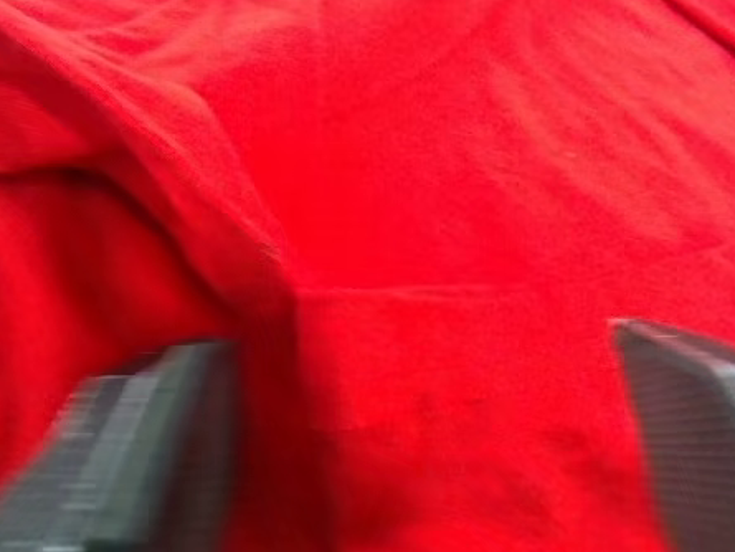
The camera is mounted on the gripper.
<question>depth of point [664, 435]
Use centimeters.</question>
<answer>I'd say 8.5 cm.</answer>
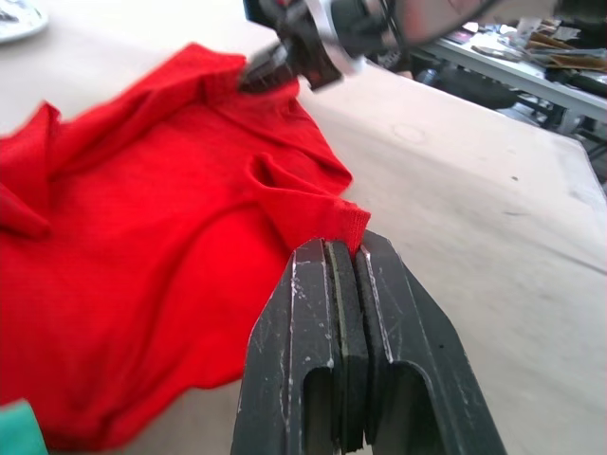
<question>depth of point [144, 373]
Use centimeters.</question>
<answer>I'd say 14.2 cm.</answer>
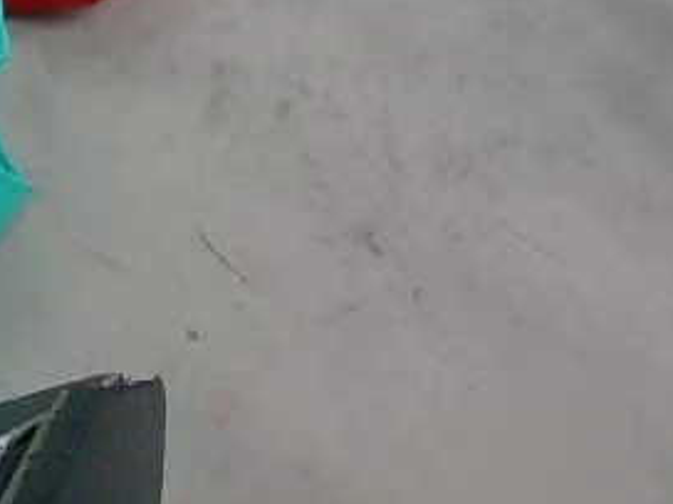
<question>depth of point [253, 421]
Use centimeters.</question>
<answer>I'd say 16.9 cm.</answer>
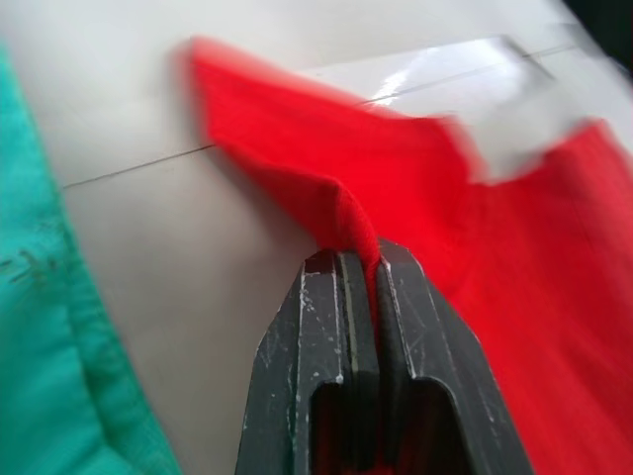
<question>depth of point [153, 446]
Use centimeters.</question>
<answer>I'd say 7.5 cm.</answer>
